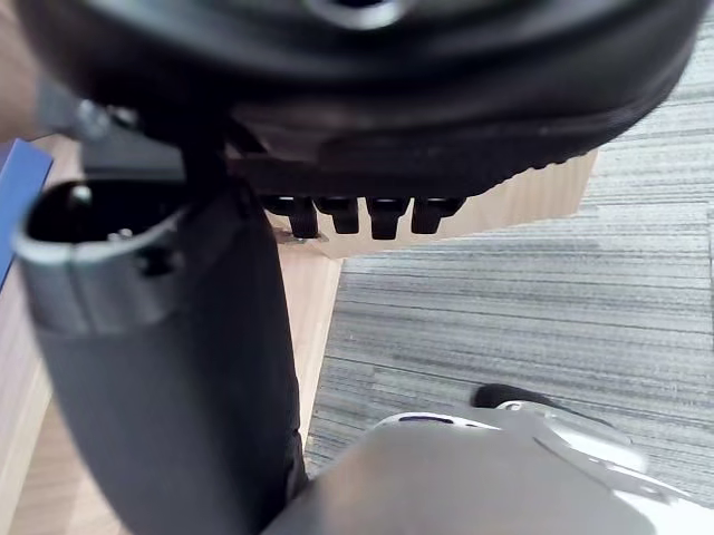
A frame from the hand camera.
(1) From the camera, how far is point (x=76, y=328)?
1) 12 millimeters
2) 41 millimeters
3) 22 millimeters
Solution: 2
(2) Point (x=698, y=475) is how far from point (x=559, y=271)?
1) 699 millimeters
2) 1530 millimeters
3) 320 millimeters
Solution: 3
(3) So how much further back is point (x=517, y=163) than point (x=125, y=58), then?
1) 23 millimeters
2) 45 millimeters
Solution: 1
